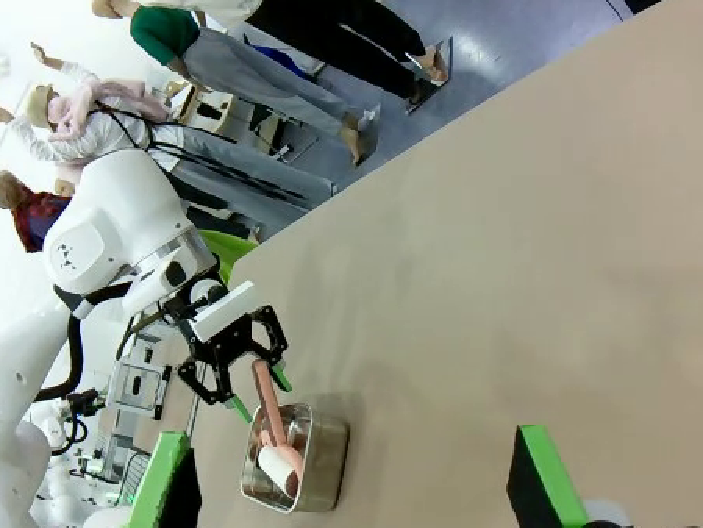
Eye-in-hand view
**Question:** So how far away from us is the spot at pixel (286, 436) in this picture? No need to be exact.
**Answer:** Approximately 0.67 meters.

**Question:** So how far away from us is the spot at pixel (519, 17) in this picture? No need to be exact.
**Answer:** Approximately 2.13 meters.

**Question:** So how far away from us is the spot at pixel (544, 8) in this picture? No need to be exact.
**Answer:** Approximately 1.99 meters.

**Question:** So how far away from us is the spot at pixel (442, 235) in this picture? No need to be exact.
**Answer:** Approximately 0.61 meters.

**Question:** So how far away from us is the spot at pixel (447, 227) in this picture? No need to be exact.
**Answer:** Approximately 0.61 meters.

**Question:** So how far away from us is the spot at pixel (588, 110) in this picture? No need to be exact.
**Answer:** Approximately 0.47 meters.

